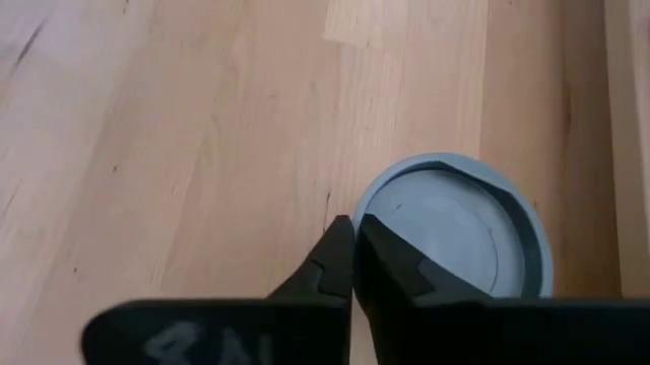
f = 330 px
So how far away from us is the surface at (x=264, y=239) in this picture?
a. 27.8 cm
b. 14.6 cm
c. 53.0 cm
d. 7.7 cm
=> b
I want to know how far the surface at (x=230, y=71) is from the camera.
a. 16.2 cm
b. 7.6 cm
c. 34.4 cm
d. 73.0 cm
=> a
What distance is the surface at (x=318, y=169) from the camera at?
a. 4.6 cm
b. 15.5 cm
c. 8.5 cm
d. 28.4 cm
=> b
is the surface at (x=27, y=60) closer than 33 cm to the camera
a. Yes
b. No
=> a
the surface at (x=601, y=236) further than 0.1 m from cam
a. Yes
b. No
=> a
